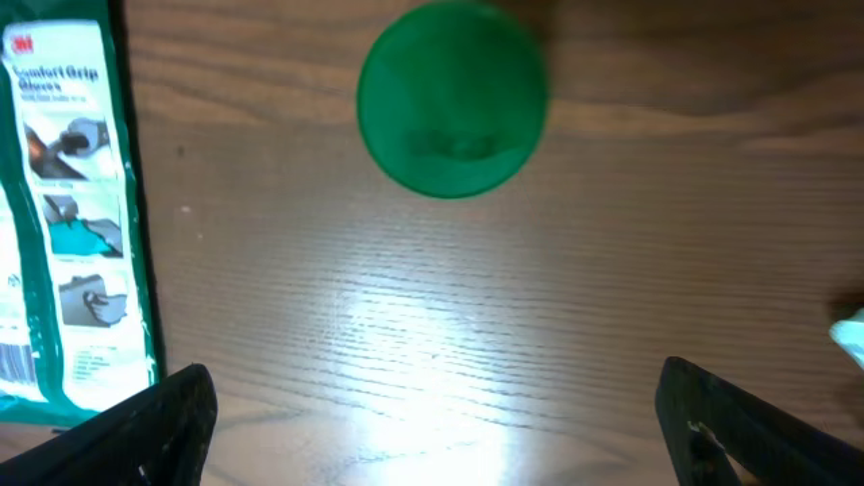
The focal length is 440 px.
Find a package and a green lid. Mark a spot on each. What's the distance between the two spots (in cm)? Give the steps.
Package: pixel (78, 339), depth: about 28.4 cm
Green lid: pixel (451, 92), depth: about 14.5 cm
Offset in the image plane: about 26.3 cm
Depth offset = 28.4 - 14.5 = 13.9 cm
Distance = sqrt(offset in the image plane^2 + depth offset^2) = sqrt(26.3^2 + 13.9^2) = 29.7 cm
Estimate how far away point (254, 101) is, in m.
0.245
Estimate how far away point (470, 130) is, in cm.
14.7
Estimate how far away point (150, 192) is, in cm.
26.8
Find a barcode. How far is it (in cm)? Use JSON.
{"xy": [24, 375], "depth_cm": 29.4}
